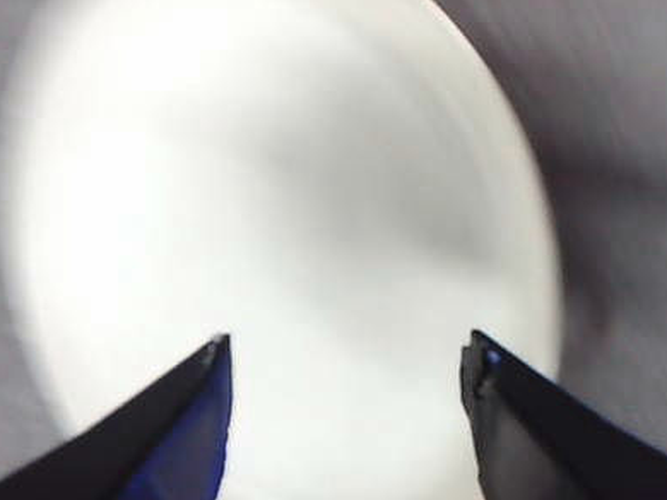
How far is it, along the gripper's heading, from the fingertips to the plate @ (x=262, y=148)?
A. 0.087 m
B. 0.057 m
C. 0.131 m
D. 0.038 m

C

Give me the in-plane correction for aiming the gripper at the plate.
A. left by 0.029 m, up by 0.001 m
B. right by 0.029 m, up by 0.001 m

A

